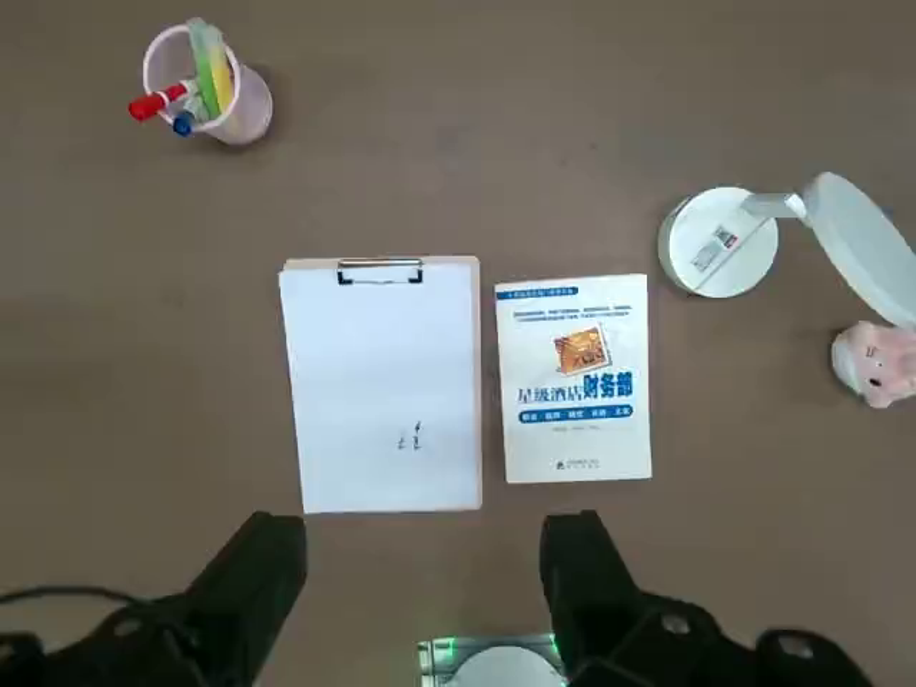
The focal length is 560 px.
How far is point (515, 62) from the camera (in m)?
0.586
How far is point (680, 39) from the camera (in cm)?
57.9
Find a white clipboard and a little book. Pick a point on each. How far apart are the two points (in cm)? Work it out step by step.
White clipboard: pixel (382, 385), depth: about 65.3 cm
Little book: pixel (576, 375), depth: about 63.9 cm
Difference across the image: about 22.5 cm
Depth difference = 65.3 - 63.9 = 1.4 cm
Straight-line distance = sqrt(difference across the image^2 + depth difference^2) = sqrt(22.5^2 + 1.4^2) = 22.5 cm
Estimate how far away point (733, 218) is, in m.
0.583
